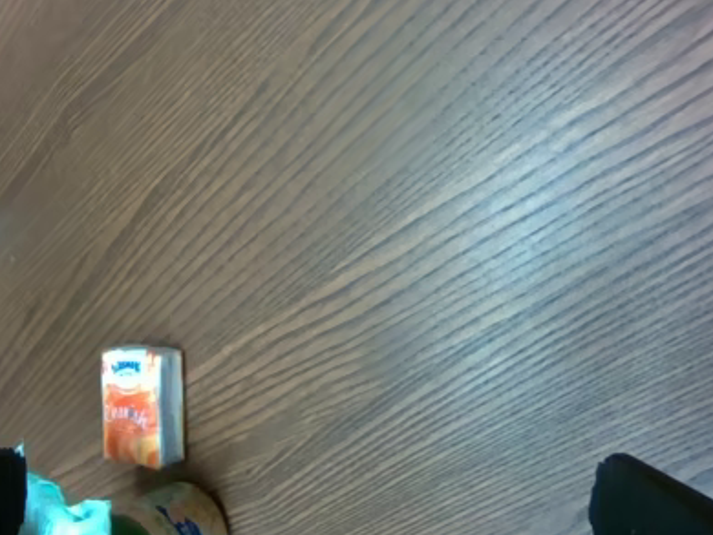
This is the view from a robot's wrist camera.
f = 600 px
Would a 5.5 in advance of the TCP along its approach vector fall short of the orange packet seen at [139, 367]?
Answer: yep
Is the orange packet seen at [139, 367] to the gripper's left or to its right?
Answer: left
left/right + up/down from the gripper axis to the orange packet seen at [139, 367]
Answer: 4.4 in to the left / 5.8 in down
